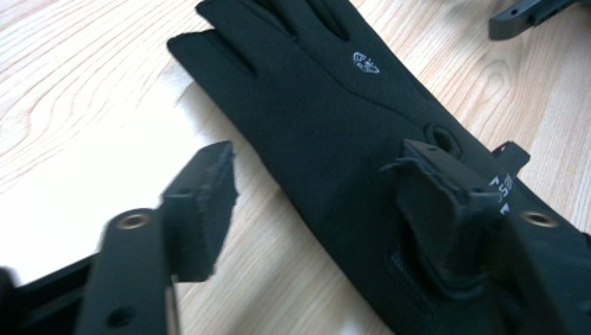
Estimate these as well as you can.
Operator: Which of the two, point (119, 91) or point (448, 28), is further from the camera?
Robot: point (448, 28)
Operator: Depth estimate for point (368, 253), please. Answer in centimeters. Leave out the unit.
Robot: 10.2
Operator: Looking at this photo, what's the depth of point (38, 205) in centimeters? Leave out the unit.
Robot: 11.8
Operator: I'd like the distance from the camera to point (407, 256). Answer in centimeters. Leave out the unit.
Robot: 10.2
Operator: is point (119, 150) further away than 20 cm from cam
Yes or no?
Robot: no
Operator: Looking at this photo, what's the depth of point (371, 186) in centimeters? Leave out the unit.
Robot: 11.2
